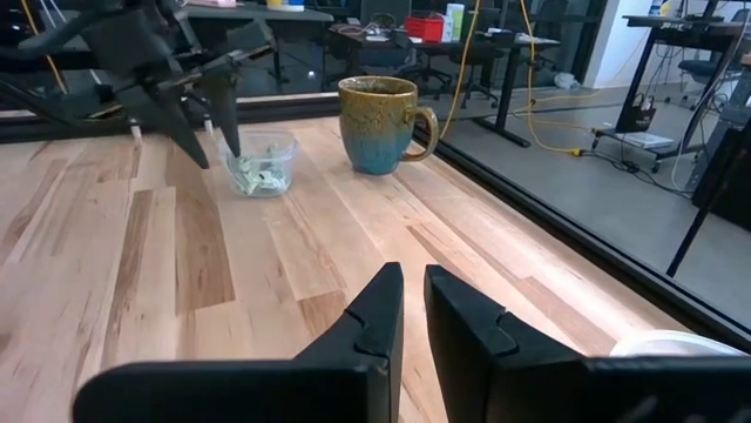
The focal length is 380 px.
(1) For my lab report, what is the width of the cup?
Solution: Approx. 0.121 m
